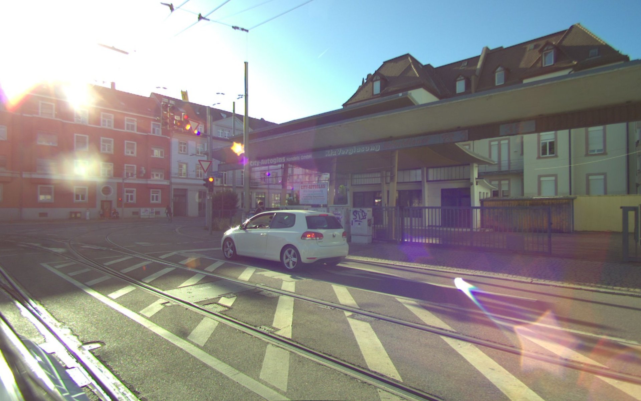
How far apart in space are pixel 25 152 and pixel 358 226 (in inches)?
1792

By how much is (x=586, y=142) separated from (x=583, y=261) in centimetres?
2529

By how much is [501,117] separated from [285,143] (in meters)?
9.55

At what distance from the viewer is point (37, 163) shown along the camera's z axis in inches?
1588

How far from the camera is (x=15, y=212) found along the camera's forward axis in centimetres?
3910

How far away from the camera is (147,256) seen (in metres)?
10.2

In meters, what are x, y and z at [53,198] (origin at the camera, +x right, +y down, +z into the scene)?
(-32.90, -0.04, 41.88)

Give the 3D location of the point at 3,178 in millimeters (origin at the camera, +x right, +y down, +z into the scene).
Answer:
(-35511, -2260, 37918)

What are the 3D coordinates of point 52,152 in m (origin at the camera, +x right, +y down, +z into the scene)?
(-32.63, -5.71, 41.35)

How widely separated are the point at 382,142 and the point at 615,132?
81.2 feet

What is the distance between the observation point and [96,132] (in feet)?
149

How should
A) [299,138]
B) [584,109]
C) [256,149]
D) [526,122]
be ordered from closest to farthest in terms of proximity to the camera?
[584,109], [526,122], [299,138], [256,149]

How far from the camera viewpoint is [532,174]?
29.6m

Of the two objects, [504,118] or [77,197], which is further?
[77,197]

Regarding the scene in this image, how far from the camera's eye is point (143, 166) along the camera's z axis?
164 feet

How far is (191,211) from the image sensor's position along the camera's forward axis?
183 feet

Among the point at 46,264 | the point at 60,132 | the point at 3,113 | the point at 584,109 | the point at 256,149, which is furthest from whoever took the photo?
the point at 60,132

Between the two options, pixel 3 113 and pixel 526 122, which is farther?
pixel 3 113

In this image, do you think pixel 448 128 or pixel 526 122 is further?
pixel 448 128

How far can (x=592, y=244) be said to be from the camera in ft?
41.2

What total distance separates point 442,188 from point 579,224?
8224 millimetres

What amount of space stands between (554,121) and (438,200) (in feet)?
45.2

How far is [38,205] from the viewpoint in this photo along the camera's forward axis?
40719 millimetres
